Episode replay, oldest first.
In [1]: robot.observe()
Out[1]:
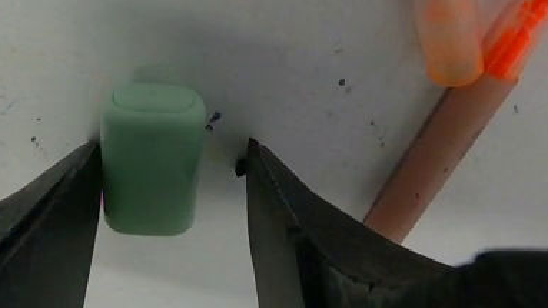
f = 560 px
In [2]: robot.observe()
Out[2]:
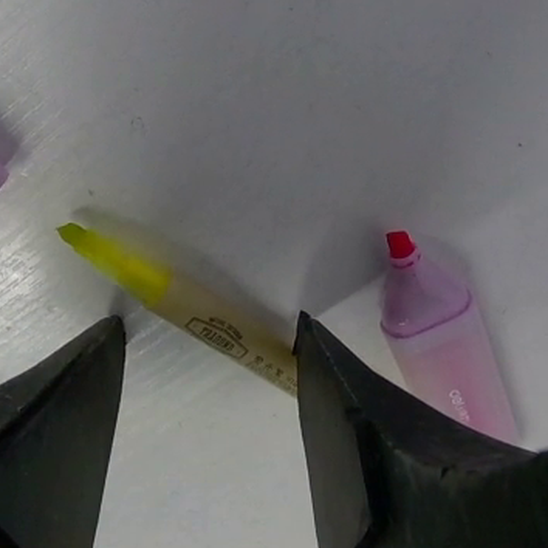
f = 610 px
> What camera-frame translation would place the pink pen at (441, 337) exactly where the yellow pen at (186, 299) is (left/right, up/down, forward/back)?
6.2 centimeters left; 1.0 centimeters up; 0.7 centimeters back
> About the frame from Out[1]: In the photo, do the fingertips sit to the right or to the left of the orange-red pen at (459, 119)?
left
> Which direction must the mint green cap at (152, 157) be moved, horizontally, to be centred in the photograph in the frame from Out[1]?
right
